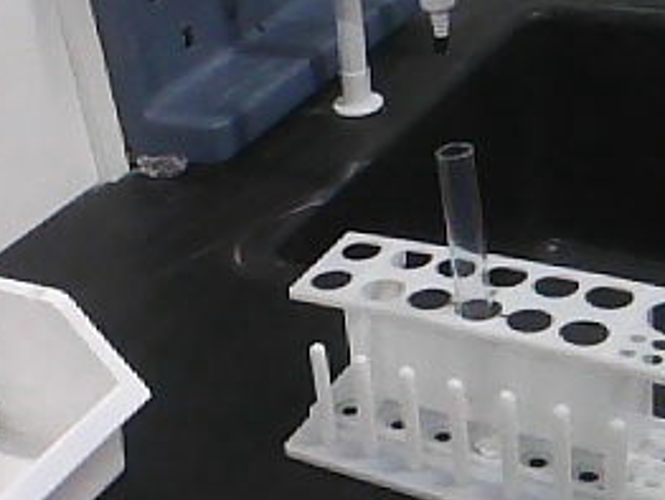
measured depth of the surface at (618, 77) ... 118.4 cm.
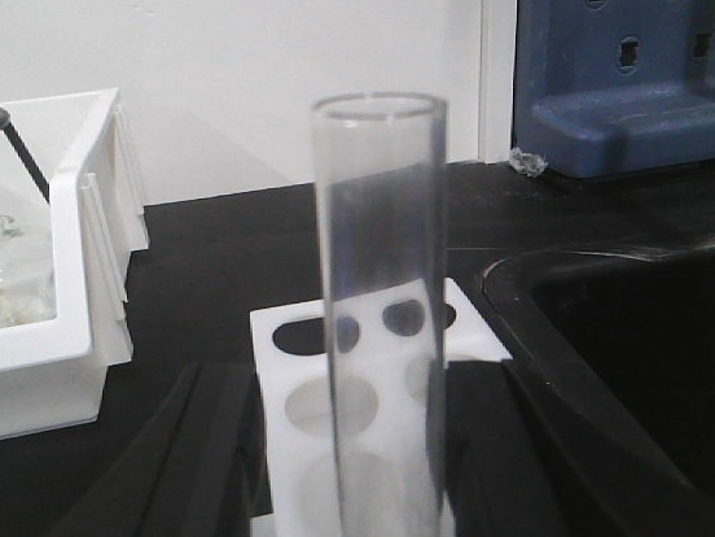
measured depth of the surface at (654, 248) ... 41.0 cm.
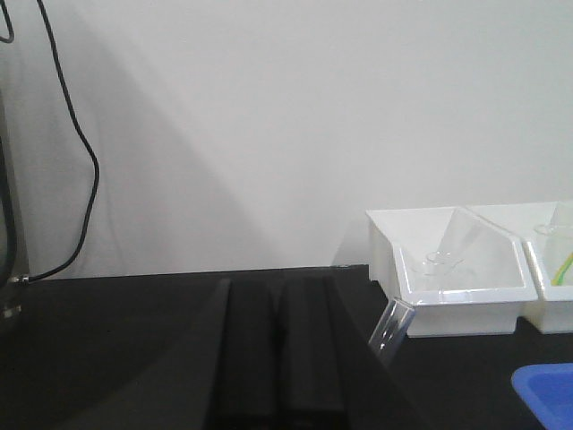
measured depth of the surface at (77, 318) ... 64.7 cm.
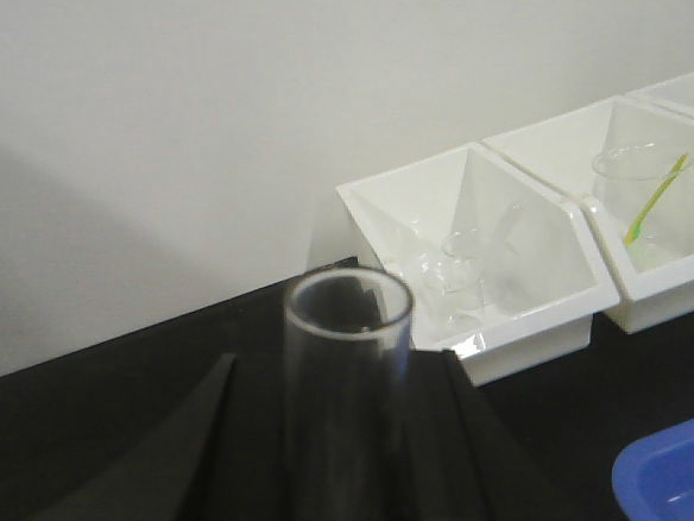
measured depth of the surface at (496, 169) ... 55.3 cm.
